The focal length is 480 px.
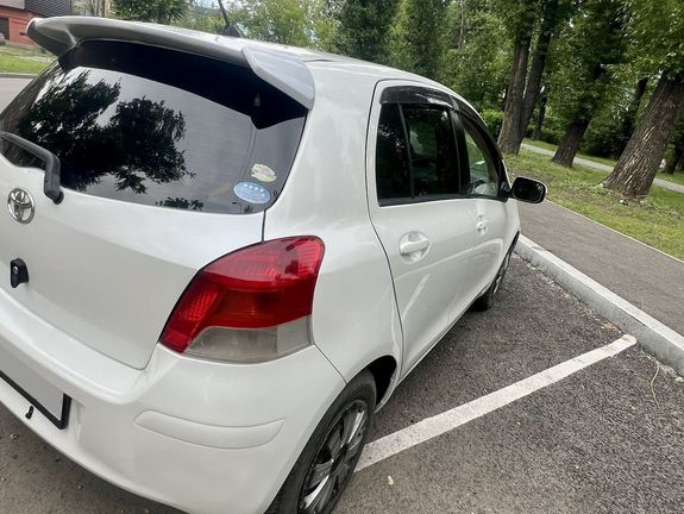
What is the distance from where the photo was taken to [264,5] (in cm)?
2163

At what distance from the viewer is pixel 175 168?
152 centimetres

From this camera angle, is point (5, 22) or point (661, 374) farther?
point (5, 22)

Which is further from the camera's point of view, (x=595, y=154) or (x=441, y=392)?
(x=595, y=154)

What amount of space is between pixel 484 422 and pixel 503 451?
22 cm

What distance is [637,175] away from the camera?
10.2m

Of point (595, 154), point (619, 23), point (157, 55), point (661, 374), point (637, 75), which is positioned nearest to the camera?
point (157, 55)

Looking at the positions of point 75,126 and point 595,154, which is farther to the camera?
point 595,154

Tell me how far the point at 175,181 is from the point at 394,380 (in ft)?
4.28

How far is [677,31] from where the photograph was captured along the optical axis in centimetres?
889

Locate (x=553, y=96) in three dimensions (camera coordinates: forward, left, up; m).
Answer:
(17.58, -7.62, 5.78)

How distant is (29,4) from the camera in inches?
1946

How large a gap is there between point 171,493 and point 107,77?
1459 mm

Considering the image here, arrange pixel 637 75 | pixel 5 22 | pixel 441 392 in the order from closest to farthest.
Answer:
pixel 441 392 < pixel 637 75 < pixel 5 22

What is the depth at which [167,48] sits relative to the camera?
1662 millimetres

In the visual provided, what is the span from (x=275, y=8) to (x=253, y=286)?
2300 cm

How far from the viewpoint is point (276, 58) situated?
1701 mm

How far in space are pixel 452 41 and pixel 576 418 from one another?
30.9 m

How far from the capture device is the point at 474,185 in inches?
120

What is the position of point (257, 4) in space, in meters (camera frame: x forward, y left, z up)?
(22.24, 3.97, 11.85)

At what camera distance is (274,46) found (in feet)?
6.68

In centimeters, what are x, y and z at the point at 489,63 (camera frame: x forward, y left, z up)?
(2652, -805, 1059)

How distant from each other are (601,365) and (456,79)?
27.2 meters
